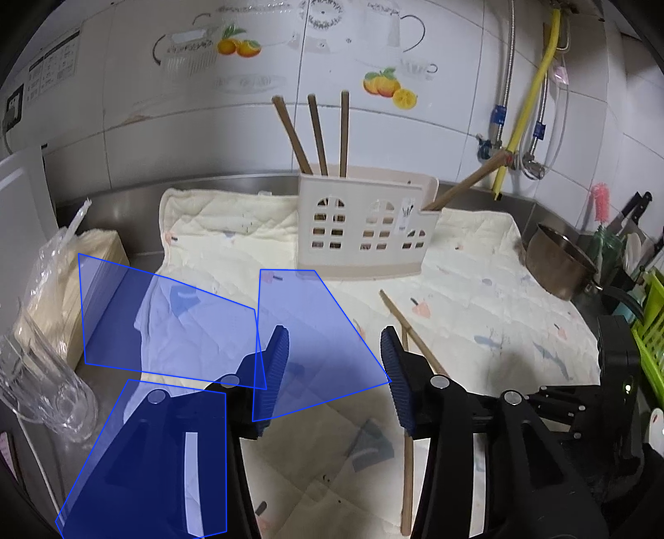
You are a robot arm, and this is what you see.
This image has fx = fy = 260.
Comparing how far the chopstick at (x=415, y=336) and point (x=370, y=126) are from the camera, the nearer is the chopstick at (x=415, y=336).
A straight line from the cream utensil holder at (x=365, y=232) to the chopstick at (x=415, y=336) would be 14 cm long.
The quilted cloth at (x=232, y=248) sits 36 cm from the camera.
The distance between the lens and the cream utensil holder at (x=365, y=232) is 31 cm.
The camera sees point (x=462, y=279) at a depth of 39 cm.
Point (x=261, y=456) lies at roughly 16 cm from the camera.
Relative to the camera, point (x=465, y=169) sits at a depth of 45 cm.
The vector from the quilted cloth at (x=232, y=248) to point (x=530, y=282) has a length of 55 cm.
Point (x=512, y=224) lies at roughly 52 cm from the camera.
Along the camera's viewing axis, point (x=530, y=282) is 40 cm out.
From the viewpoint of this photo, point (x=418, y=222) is 32 cm away.
